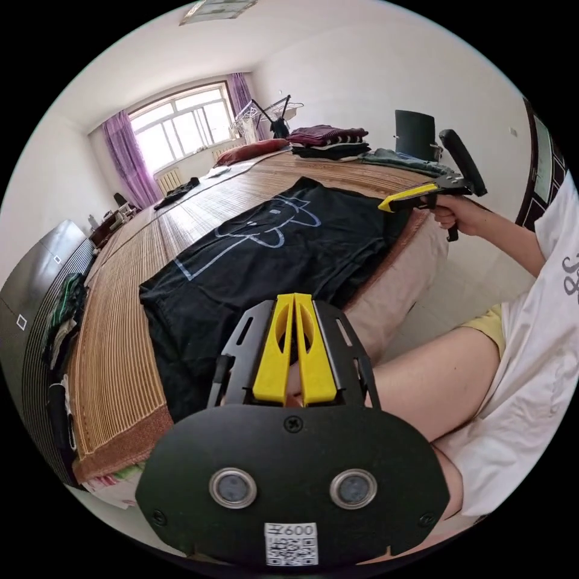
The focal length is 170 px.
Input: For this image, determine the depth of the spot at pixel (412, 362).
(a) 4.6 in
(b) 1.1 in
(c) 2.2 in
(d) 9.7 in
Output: d
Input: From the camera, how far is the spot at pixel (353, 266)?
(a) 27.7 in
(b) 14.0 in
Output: b
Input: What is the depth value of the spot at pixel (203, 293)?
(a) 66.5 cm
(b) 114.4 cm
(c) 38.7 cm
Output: c
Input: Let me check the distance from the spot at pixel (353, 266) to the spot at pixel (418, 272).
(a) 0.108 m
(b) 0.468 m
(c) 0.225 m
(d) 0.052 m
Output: c
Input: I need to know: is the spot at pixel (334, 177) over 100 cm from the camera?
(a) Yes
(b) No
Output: b
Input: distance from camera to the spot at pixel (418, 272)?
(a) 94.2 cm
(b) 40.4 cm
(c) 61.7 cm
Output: b
